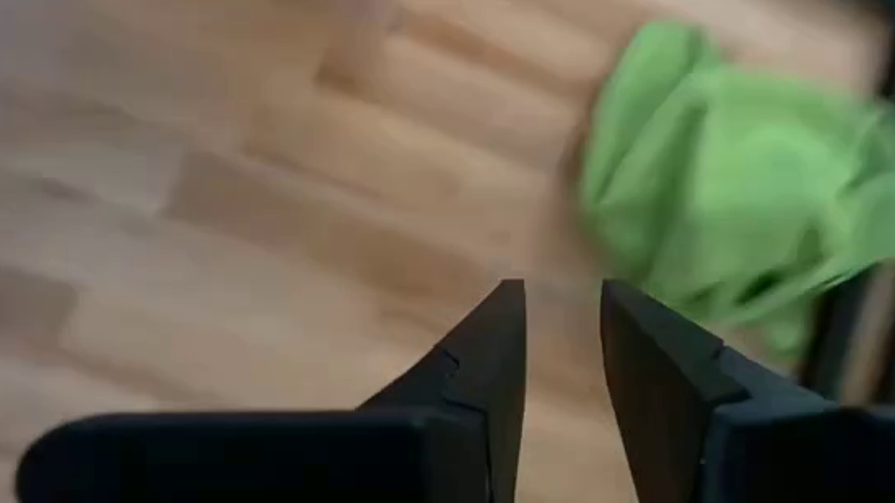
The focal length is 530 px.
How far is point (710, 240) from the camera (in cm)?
26.1
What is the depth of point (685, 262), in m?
0.265
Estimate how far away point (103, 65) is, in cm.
26.5
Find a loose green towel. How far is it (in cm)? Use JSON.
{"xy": [746, 194], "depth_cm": 26.5}
